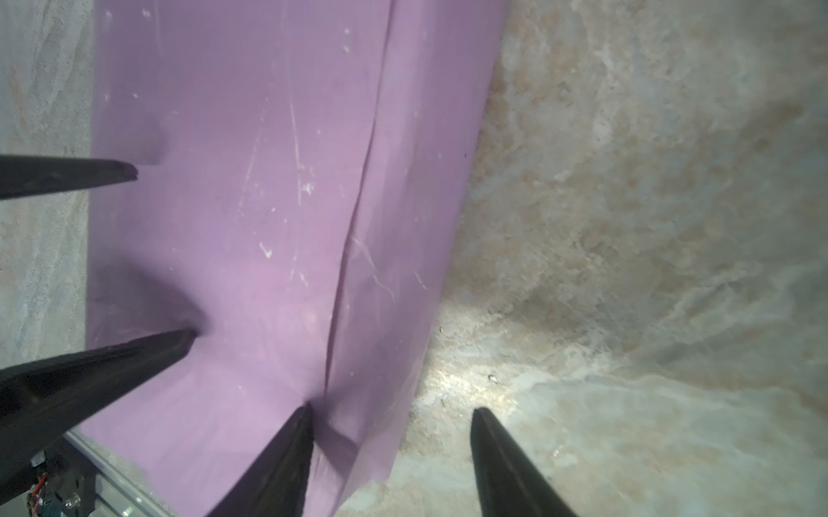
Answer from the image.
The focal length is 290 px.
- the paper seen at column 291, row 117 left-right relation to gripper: Left.
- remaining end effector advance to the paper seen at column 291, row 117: 2.7 centimeters.
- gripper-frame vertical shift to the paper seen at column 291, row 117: Up by 8.4 centimeters.
